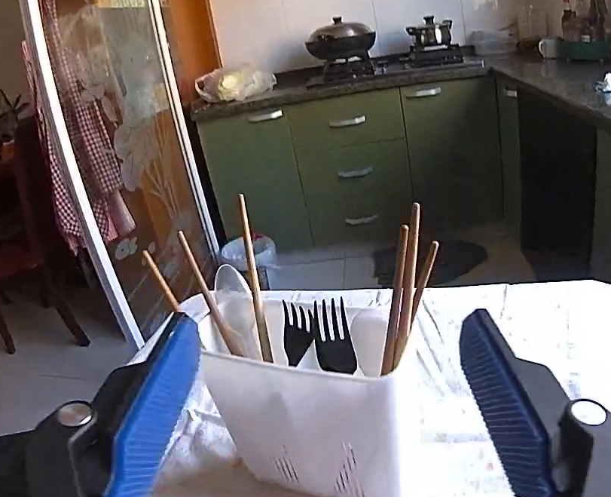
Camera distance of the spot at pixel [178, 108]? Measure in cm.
approximately 179.5cm

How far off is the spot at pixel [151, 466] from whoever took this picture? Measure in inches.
approximately 3.4in

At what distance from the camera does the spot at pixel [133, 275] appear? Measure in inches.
approximately 54.8in

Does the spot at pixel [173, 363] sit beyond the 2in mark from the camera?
yes

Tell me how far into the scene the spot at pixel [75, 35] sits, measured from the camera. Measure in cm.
approximately 113.2cm

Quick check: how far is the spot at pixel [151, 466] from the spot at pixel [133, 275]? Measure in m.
approximately 1.401m

